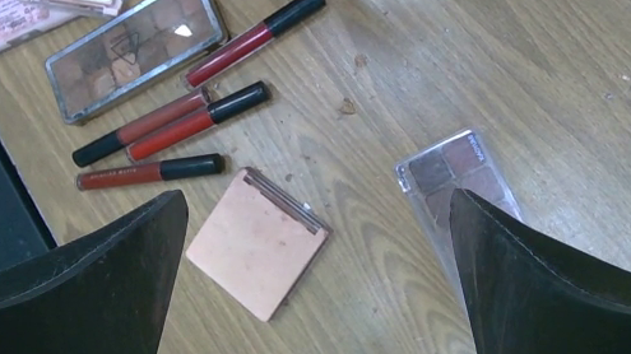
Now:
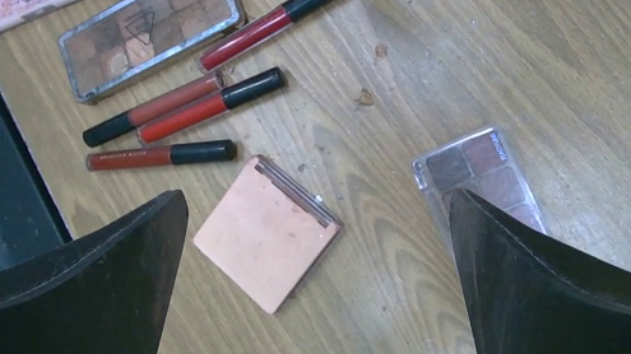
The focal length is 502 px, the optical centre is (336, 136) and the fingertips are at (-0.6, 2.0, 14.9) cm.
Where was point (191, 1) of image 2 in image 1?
[175, 21]
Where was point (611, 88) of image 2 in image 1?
[579, 87]
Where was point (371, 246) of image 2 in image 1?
[360, 250]
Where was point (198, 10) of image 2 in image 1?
[182, 29]
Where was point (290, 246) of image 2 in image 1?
[280, 254]
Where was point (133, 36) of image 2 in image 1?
[119, 56]
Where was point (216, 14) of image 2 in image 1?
[199, 33]
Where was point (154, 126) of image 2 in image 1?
[143, 144]
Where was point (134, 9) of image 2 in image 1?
[119, 30]
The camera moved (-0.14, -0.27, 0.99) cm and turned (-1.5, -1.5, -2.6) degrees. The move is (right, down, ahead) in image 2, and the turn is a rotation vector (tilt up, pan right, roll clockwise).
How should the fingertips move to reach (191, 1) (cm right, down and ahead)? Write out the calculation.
Match in image 1: (175, 21)
Lens distortion: small
Without the rotation = (175, 21) rotated by (1.5, 1.5, 2.6) degrees = (194, 1)
Disparity in x = 194 - 191 = 3 px, too small to triangulate
Depth ~ 31.3 cm
Right of the camera = (x - centre x) * depth / focal length = (191 - 336) * 31.3 / 502 = -9.0 cm
Down from the camera = (y - centre y) * depth / focal length = (1 - 136) * 31.3 / 502 = -8.4 cm
From the fingertips = (right, down, depth) - fingertips = (-9.0, -8.4, 31.3) - (-0.6, 2.0, 14.9) = (-8.4, -10.4, 16.4) cm
Would closing now pinch that exact spot? no
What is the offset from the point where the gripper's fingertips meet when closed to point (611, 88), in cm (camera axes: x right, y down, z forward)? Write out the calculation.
Match in image 1: (579, 87)
Lens distortion: small
Without the rotation = (579, 87) rotated by (1.5, 1.5, 2.6) degrees = (598, 85)
Disparity in x = 598 - 611 = -13 px
Pixels from centre = 598 - 336 = 262 px
Depth = (focal length * move right - pixels from centre * move ahead) / disparity = (502 * (-0.14) - 262 * 0.99) / (-13) = (-70.28 - 259.38) / (-13) = -329.66 / (-13) = 25.4 cm
Right of the camera = (x - centre x) * depth / focal length = (611 - 336) * 25.4 / 502 = 13.9 cm
Down from the camera = (y - centre y) * depth / focal length = (88 - 136) * 25.4 / 502 = -2.4 cm
From the fingertips = (right, down, depth) - fingertips = (13.9, -2.4, 25.4) - (-0.6, 2.0, 14.9) = (14.5, -4.4, 10.5) cm
Would closing now pinch that exact spot? no
